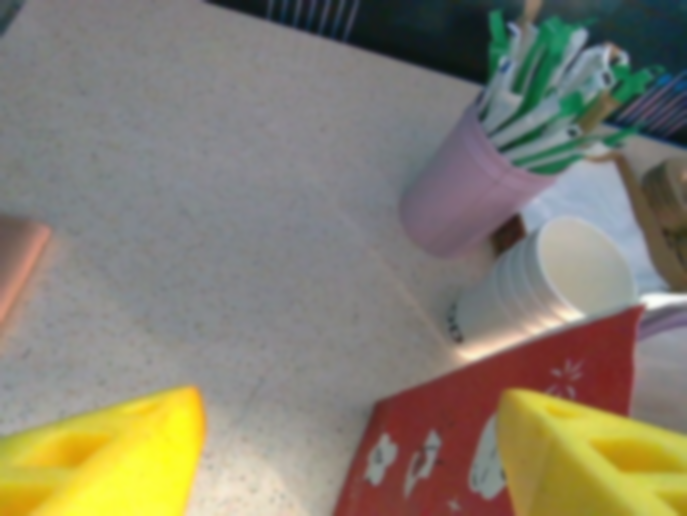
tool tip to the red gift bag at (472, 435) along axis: 7 centimeters
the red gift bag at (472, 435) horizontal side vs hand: Right
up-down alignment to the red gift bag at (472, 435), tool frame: 9 centimeters down
